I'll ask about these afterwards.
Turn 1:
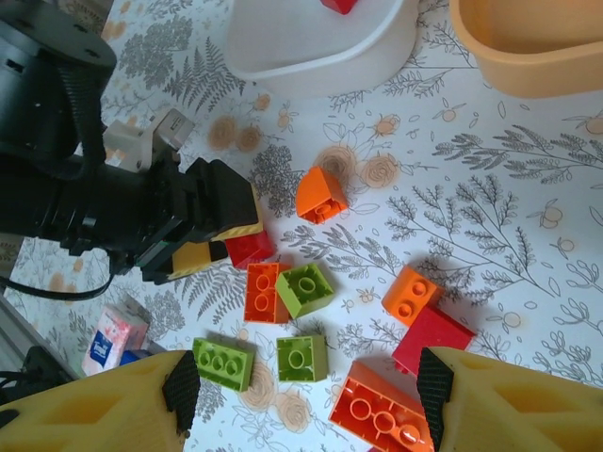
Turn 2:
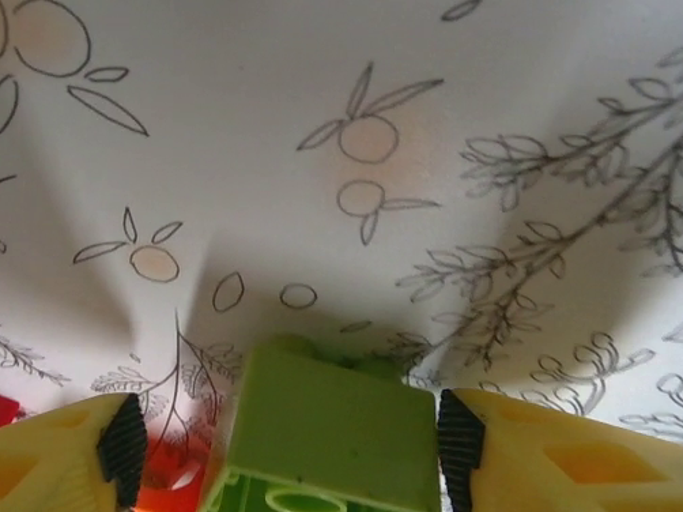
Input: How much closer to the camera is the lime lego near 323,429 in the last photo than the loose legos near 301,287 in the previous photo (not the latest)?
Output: 193 millimeters
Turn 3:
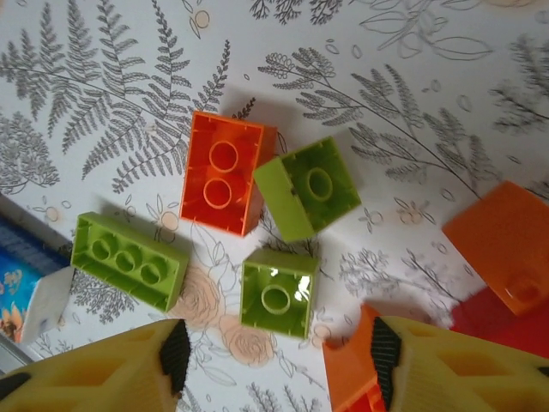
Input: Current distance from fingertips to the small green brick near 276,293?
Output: 58 millimeters
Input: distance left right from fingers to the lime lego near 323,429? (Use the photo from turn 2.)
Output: Right by 4 millimeters
